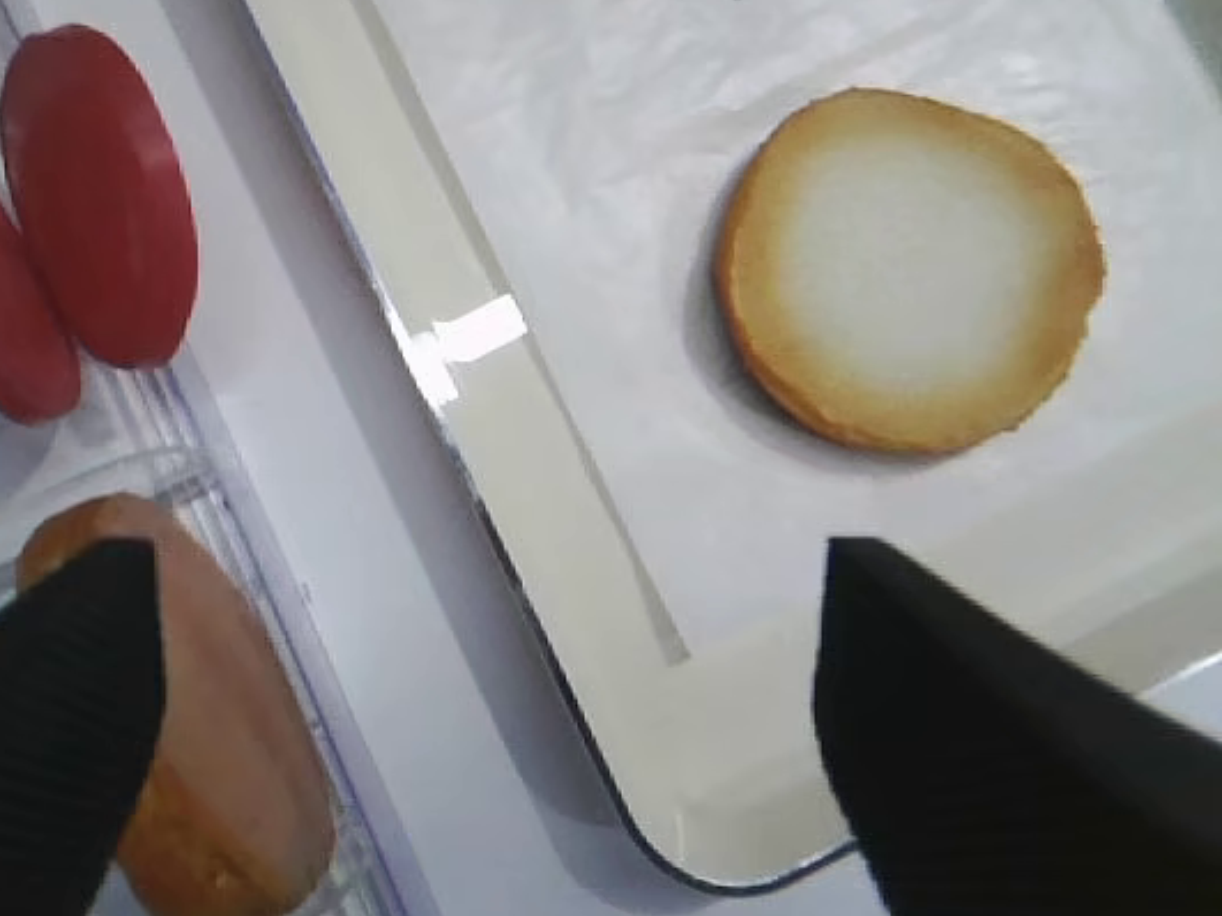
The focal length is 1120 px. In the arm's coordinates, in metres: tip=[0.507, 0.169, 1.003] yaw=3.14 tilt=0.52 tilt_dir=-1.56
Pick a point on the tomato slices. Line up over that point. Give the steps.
Tomato slices: at (37, 238)
Where the gripper would land: (494, 563)
Gap right in the picture ~ -0.113 m
Gap up in the picture ~ 0.083 m
Picture right, in the arm's axes = (cos(yaw), sin(yaw)) = (cos(3.14), sin(3.14)) = (-1.000, 0.002)
Picture up, in the arm's axes = (-sin(yaw), cos(yaw)) = (-0.002, -1.000)
Move = gap right * picture right + gap up * picture up = -0.113 * (-1.000, 0.002) + 0.083 * (-0.002, -1.000) = (0.113, -0.083) m
Goal = tip + move = (0.507, 0.169) + (0.113, -0.083) = (0.620, 0.086) m
Length of the move = sqrt(0.113**2 + (-0.083)**2) = 0.140 m
Lined up before moving (within 0.02 m)? 0.140 >= 0.02, so no
